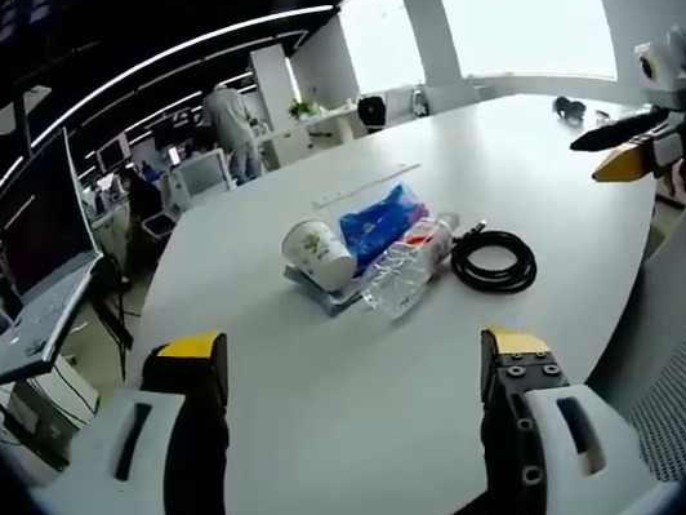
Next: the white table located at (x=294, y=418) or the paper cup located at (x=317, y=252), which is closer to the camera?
Looks like the white table.
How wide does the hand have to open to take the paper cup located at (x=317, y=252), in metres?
Probably around 0.060 m.
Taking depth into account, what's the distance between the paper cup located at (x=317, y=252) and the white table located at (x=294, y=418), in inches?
Looks like 7.4 in.
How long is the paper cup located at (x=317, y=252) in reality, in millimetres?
Roughly 100 mm.
